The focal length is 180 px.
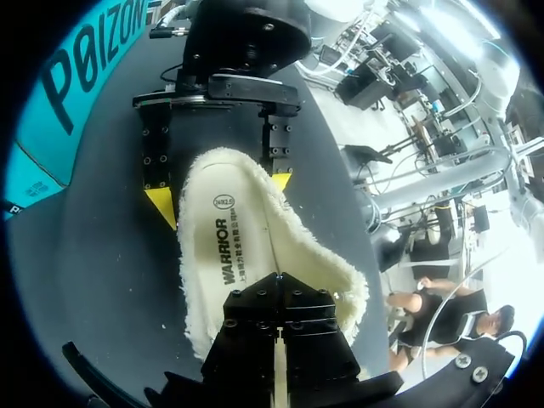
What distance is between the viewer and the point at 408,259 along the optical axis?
1.623 meters

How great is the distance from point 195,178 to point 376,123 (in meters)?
2.762

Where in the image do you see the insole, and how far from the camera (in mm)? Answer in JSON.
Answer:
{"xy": [230, 246], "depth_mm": 128}

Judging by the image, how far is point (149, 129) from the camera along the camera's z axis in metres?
0.090

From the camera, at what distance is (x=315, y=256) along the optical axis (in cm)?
9.9

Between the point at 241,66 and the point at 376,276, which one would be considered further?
the point at 376,276

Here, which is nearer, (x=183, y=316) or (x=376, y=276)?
(x=183, y=316)

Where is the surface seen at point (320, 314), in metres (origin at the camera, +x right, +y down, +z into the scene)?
(0.019, 0.048, 0.070)

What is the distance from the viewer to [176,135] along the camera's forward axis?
156mm

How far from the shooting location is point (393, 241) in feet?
3.055

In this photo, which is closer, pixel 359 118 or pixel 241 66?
pixel 241 66

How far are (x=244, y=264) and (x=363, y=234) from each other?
201 mm

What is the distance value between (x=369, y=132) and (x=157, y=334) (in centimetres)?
243.0

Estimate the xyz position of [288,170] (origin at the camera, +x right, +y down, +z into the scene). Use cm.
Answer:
(0.9, -3.4, 15.3)

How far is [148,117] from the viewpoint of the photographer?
0.287 feet

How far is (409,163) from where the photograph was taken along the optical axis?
1.974 metres

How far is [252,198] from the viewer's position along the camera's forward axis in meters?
0.139

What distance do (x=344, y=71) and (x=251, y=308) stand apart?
7.106ft
